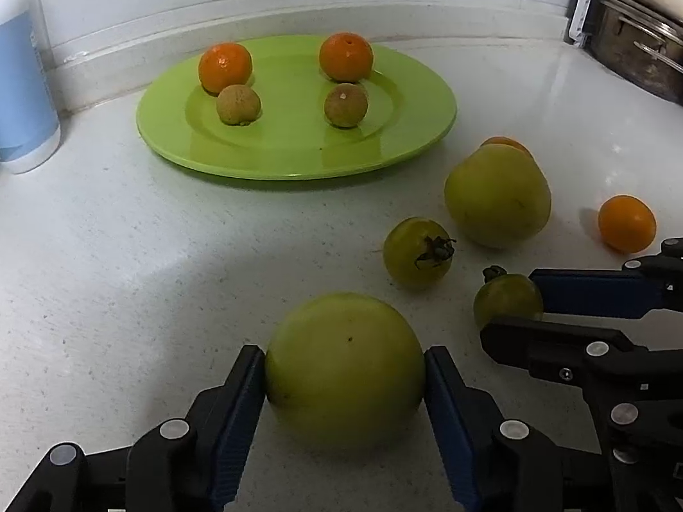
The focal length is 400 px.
To put the yellow-green fruit at (495, 194) where the large pale green round fruit at (346, 370) is, should it go right or left in the photo?
A. left B. right
=> A.
Which horizontal direction in the frame leads the metal pot at (638, 46) to the green plate at (292, 144)?
A. left B. right
=> A.
With an aperture of 0.03 metres, is the gripper too narrow for the large pale green round fruit at (346, 370)?
A. Yes B. No
=> A.
